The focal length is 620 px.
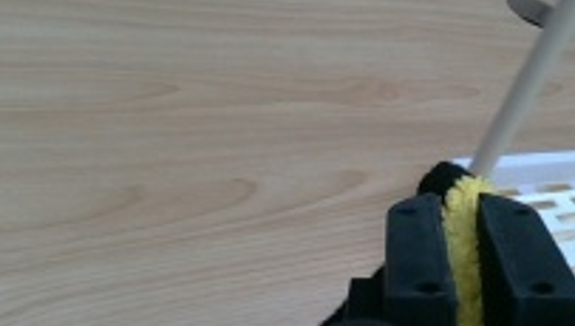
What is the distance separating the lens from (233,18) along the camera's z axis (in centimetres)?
33.9

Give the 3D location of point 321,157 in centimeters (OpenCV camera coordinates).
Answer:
(1.6, -0.2, 27.1)

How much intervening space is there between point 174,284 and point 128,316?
0.018 m

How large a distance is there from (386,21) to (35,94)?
0.201 meters

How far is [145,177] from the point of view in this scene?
0.799ft

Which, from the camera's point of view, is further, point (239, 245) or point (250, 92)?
point (250, 92)

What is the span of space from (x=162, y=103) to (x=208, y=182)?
4.9 cm

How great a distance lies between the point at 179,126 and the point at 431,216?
0.189 m

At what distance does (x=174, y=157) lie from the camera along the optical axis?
0.836 ft

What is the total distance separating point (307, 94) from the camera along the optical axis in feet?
0.992

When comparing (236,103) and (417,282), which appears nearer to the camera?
(417,282)

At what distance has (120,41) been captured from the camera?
304 mm

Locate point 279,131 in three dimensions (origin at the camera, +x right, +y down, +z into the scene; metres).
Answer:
(-0.003, -0.013, 0.278)

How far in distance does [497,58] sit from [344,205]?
183 mm

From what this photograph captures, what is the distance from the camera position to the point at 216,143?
0.265 meters

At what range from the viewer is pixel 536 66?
16.4 centimetres

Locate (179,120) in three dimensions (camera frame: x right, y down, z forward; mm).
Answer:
(-43, -17, 271)

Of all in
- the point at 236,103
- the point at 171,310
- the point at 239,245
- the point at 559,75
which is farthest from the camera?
the point at 559,75

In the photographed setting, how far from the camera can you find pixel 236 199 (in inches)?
9.58

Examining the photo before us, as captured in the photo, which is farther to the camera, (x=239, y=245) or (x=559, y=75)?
(x=559, y=75)

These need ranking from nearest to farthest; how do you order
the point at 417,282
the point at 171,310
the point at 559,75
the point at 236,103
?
the point at 417,282 → the point at 171,310 → the point at 236,103 → the point at 559,75

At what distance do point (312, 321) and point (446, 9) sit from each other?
27.0 centimetres

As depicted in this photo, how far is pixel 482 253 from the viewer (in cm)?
9.1
